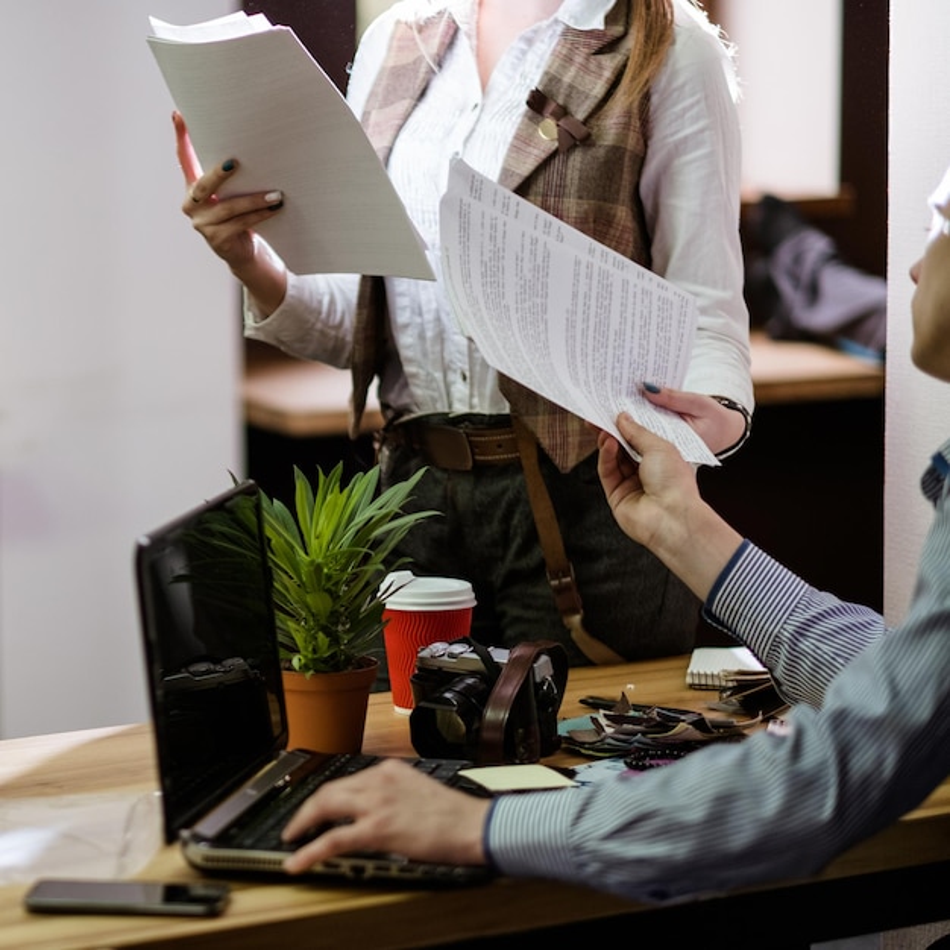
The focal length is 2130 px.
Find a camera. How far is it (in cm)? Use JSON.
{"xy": [487, 701], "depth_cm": 175.0}
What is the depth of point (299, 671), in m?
1.802
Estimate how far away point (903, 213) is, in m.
2.473
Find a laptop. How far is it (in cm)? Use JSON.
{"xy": [235, 703], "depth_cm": 164.8}
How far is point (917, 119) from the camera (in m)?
2.434
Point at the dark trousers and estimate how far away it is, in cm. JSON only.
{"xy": [518, 562], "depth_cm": 222.6}
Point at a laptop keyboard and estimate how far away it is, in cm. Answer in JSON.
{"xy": [301, 791], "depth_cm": 164.2}
